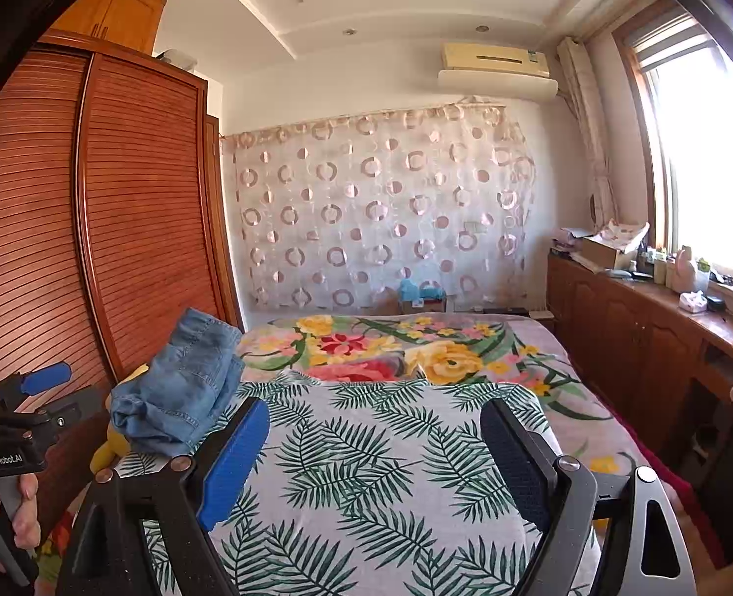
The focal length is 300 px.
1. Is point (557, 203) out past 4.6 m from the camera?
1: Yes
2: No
2: No
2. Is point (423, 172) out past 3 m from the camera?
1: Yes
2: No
2: No
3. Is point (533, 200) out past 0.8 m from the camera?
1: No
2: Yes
2: Yes
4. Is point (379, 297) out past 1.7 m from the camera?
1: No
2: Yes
2: Yes
